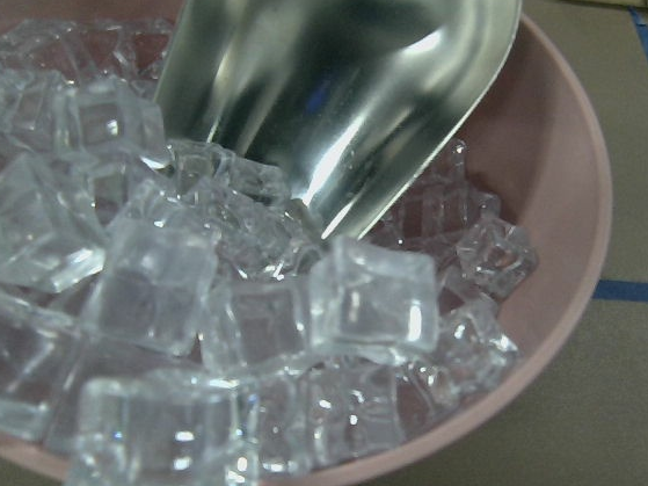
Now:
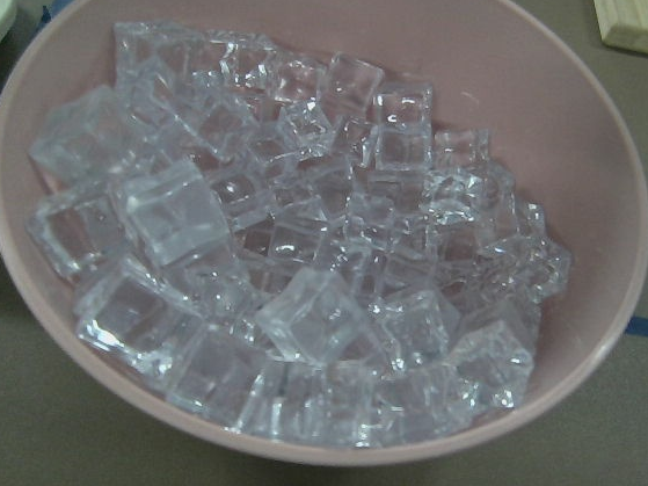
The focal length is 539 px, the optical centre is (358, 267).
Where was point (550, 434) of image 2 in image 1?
[528, 416]
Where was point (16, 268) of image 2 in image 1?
out of view
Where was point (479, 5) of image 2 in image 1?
out of view
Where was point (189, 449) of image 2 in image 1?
hidden
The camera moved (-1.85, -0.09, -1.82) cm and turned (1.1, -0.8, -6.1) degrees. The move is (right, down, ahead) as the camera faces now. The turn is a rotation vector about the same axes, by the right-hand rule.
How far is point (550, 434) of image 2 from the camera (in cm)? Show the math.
Match in image 1: (528, 416)
Lens distortion: small
With the camera's turn undone = (528, 416) rotated by (-1.1, 0.8, 6.1) degrees = (520, 446)
Shift in x = 520 - 550 = -30 px
Pixels from centre = 520 - 358 = 162 px
Depth = (focal length * move right - pixels from centre * move ahead) / shift = (539 * (-1.85) - 162 * (-1.82)) / (-30) = (-997.15 - (-294.84)) / (-30) = -702.31 / (-30) = 23.4 cm
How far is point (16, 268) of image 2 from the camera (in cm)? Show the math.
Match in image 1: out of view, so can't triangulate
Estimated depth ≈ 13.1 cm
